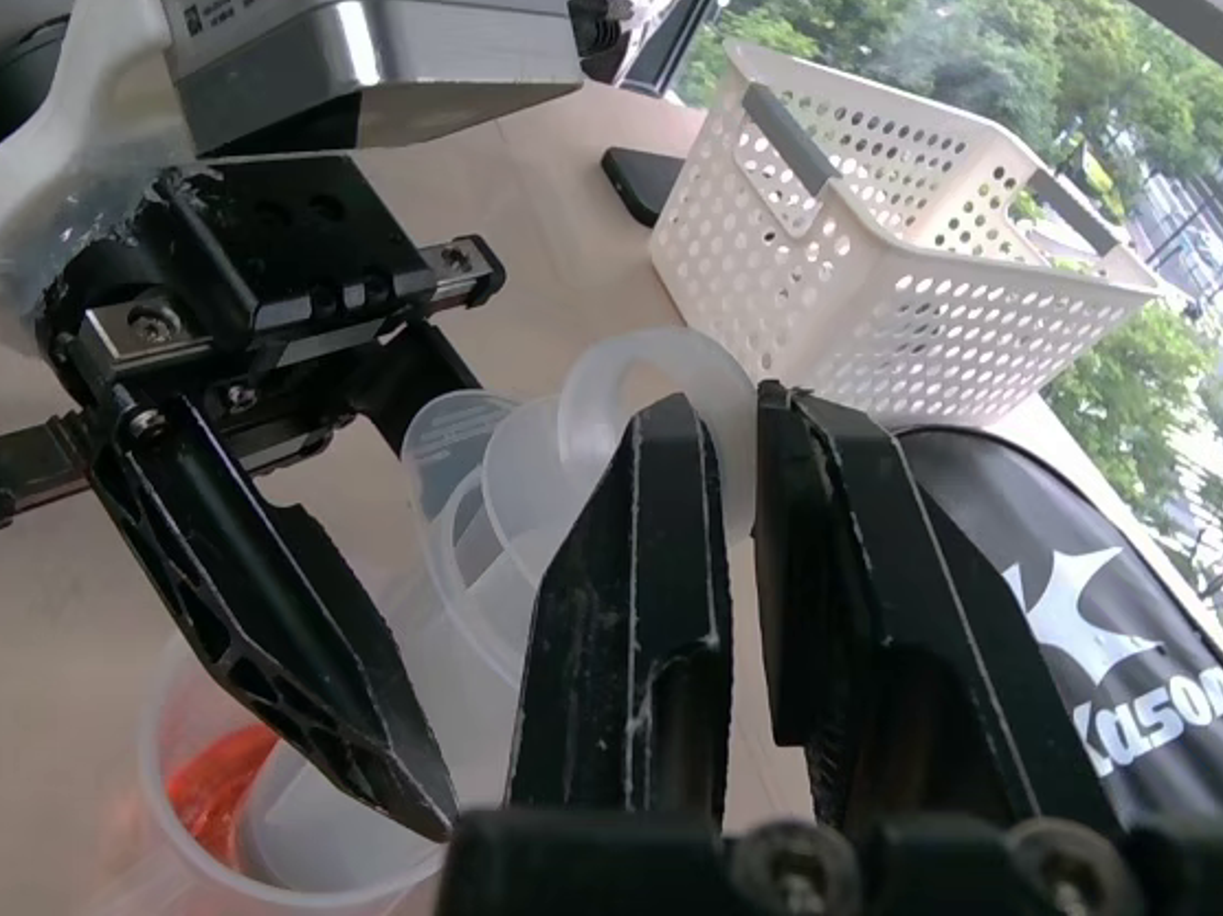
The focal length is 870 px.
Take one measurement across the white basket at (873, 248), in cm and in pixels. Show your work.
Actual span ~ 24.7 cm
Opposite edges: (677, 183), (1112, 329)
Apparent span = sqrt((1112 - 677)**2 + (329 - 183)**2) = 459 px
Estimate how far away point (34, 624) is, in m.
0.227
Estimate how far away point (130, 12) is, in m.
0.102
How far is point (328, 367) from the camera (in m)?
0.169
